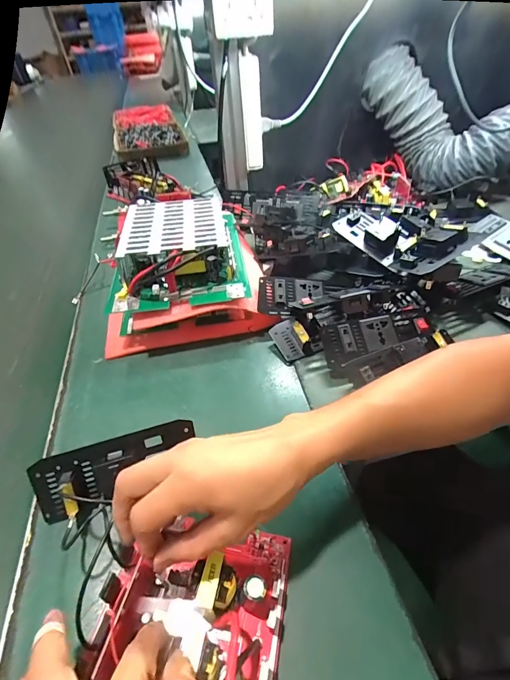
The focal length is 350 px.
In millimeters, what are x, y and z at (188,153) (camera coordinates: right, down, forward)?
(-209, -585, 1110)

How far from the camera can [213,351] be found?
462mm

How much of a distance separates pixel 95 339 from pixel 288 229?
340 mm

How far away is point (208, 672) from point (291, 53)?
0.843 metres

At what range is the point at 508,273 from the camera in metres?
0.489

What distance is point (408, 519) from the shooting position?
422 mm

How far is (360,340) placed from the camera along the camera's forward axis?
16.48 inches

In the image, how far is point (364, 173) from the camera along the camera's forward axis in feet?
2.391

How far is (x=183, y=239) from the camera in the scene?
0.454 metres

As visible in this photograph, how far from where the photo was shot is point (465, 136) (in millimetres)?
666

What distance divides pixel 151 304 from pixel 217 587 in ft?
1.034

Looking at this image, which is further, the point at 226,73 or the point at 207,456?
the point at 226,73

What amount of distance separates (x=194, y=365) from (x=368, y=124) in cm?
66.0

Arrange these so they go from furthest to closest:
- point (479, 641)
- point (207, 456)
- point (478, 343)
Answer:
point (479, 641) > point (478, 343) > point (207, 456)

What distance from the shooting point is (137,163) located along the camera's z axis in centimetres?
91.4

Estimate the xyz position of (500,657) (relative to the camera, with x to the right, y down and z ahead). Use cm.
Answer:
(24.4, 31.6, 35.2)

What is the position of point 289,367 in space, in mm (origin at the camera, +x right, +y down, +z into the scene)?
(42, 34, 437)

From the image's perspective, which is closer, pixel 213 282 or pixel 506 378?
pixel 506 378

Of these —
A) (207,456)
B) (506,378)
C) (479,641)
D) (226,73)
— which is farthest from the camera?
(226,73)

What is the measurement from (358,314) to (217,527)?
0.307 m

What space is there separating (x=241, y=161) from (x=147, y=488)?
2.019ft

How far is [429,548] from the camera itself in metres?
0.407
